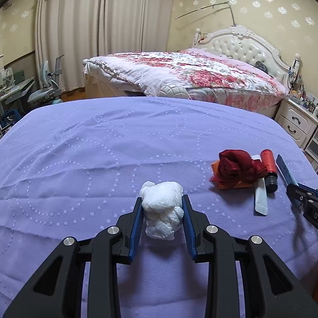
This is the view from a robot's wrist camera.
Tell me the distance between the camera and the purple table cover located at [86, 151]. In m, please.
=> About 0.199 meters.
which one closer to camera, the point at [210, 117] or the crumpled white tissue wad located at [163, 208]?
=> The crumpled white tissue wad located at [163, 208].
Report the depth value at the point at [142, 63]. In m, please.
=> About 0.708 meters.
